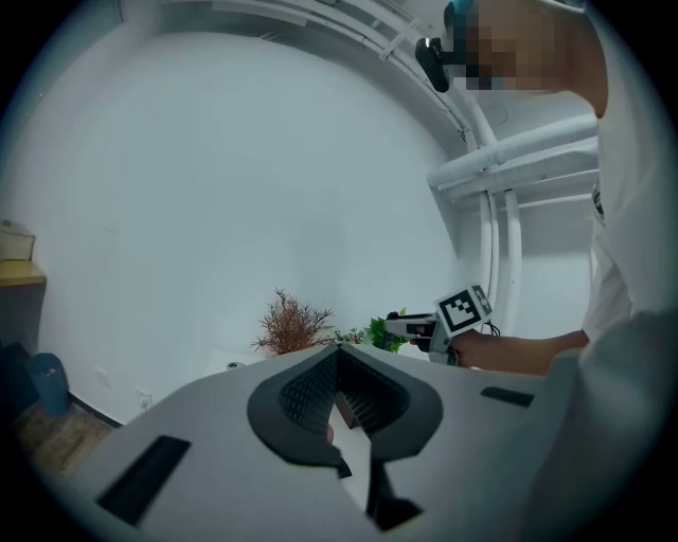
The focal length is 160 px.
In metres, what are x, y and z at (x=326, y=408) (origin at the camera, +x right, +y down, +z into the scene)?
(-0.007, 0.090, 0.084)

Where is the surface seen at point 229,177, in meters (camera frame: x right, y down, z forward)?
(-0.392, -0.334, 0.470)

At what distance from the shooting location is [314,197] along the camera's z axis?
0.619 meters

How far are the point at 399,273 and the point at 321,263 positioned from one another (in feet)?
1.498

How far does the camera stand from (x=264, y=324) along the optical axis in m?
0.531

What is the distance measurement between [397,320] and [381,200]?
2.210ft

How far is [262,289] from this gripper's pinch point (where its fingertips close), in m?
0.502

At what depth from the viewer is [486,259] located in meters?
0.830

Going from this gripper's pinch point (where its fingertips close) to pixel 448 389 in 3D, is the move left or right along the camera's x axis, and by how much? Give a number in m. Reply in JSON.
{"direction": "right", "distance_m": 0.041}

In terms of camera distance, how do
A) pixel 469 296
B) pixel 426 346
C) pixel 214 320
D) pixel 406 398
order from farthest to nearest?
1. pixel 214 320
2. pixel 426 346
3. pixel 469 296
4. pixel 406 398

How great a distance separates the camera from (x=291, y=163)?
0.574 metres

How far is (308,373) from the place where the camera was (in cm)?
7.4

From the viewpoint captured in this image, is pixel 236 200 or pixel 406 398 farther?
pixel 236 200

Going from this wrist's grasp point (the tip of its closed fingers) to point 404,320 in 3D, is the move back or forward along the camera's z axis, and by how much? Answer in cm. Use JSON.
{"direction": "forward", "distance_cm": 18.6}

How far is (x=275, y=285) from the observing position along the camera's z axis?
0.553 metres

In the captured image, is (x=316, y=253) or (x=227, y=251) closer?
(x=227, y=251)

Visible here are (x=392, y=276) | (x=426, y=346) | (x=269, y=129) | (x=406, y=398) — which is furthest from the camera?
(x=392, y=276)

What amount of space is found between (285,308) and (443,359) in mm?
462

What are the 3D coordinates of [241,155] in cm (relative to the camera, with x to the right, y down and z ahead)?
(-36.8, -43.7, 48.2)

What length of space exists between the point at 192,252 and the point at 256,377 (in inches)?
22.88

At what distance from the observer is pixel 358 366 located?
0.084m

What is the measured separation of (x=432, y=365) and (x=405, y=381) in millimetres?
24

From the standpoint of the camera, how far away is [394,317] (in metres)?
0.336

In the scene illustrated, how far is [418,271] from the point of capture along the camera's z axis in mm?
923

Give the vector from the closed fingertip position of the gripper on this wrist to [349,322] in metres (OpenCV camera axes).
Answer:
(0.044, 0.184, 0.578)

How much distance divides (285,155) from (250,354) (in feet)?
2.593

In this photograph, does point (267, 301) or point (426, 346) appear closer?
point (426, 346)
